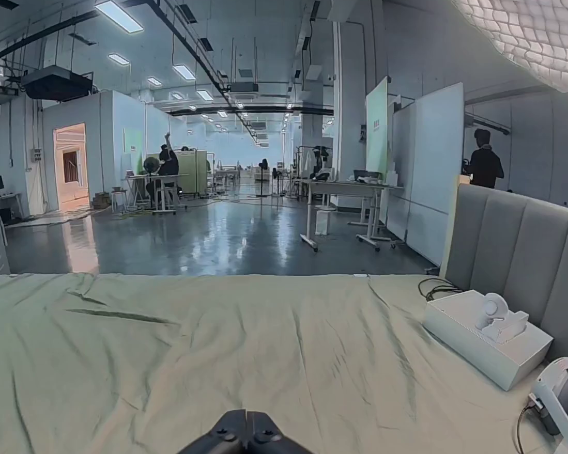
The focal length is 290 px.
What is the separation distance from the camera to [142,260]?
279.4cm

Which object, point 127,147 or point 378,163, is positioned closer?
point 378,163

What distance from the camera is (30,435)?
0.237 m

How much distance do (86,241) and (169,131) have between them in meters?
4.226

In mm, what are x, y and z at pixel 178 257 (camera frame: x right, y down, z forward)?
(-1092, 294, 2906)

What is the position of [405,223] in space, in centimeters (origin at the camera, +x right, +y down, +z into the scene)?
(154.8, -8.9, 361.8)

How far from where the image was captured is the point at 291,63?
23.657 feet

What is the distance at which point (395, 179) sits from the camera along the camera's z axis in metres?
3.633

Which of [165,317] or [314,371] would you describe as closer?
[314,371]

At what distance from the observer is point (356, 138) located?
5821mm

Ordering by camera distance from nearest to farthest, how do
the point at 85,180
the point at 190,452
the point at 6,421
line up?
the point at 190,452, the point at 6,421, the point at 85,180

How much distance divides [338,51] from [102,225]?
5774 mm

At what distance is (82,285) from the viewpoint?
80.2 cm

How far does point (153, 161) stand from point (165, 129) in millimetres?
1287

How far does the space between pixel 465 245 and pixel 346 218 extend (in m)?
4.365

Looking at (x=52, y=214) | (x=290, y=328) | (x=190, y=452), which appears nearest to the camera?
(x=190, y=452)

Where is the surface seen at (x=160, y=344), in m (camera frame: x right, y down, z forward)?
(-0.250, 0.234, 0.526)

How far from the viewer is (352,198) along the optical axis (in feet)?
19.006

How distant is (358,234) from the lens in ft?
12.960

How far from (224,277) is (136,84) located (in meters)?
8.050

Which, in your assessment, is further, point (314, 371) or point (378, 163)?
point (378, 163)

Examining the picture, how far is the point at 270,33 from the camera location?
6.393 metres

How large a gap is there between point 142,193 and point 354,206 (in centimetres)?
460.6
